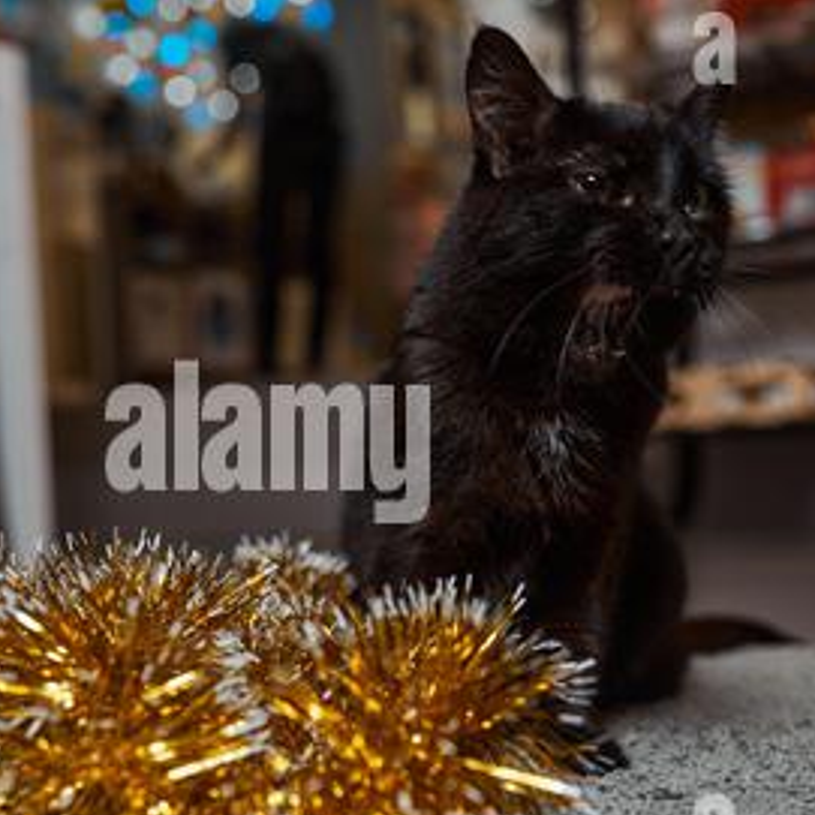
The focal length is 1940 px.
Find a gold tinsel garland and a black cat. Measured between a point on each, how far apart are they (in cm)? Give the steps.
Gold tinsel garland: at (263, 729), depth ≈ 89.7 cm
Black cat: at (560, 368), depth ≈ 100.5 cm
Difference across the image ≈ 23.2 cm
Depth difference = 100.5 - 89.7 = 10.8 cm
Straight-line distance = √(difference across the image² + depth difference²) = √(23.2² + 10.8²) = 25.6 cm
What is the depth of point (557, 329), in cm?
100.3
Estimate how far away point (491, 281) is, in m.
1.008
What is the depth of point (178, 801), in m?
0.860
